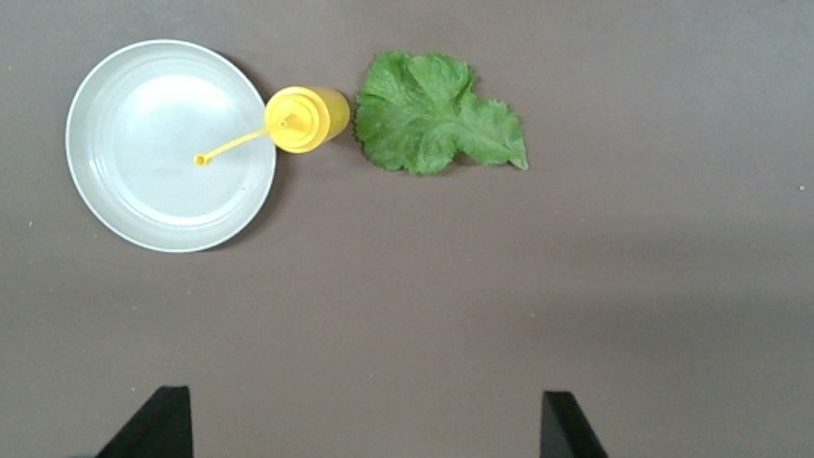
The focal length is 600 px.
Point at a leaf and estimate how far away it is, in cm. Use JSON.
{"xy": [418, 115], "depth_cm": 55.6}
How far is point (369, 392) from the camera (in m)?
0.610
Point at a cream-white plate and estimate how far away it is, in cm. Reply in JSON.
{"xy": [164, 99], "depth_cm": 56.6}
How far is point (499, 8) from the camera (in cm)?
54.9
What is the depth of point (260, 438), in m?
0.622
